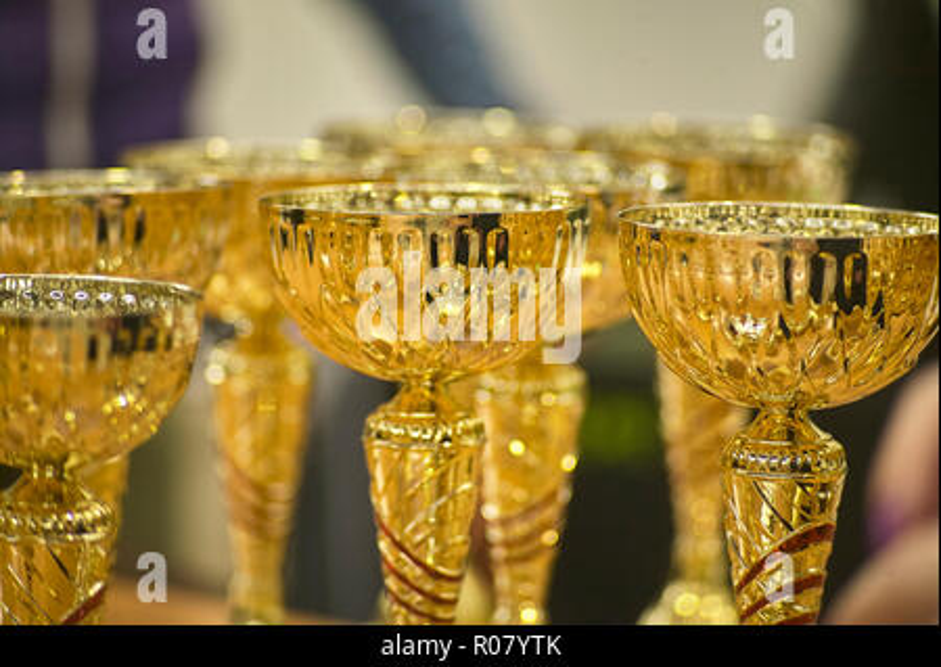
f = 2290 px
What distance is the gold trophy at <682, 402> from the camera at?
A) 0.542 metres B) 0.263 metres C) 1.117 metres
C) 1.117 metres

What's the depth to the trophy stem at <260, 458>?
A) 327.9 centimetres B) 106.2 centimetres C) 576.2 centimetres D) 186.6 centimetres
B) 106.2 centimetres

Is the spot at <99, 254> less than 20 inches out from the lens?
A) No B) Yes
A) No

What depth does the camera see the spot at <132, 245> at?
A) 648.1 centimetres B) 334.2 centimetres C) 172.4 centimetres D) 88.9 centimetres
D) 88.9 centimetres

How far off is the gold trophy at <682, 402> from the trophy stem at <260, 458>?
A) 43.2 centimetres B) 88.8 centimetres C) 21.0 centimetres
C) 21.0 centimetres

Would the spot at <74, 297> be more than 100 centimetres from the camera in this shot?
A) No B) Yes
A) No

